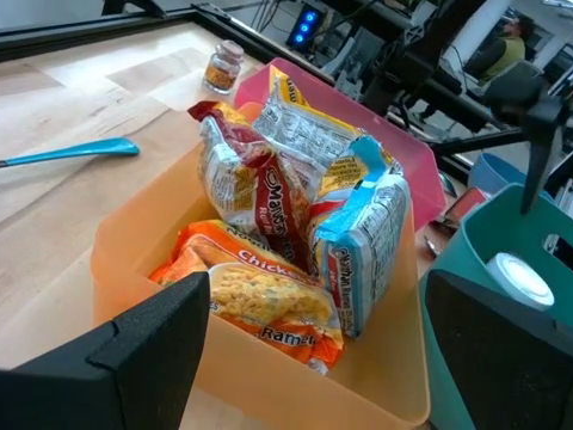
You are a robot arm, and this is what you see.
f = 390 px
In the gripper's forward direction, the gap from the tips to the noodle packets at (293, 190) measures 14.8 centimetres.
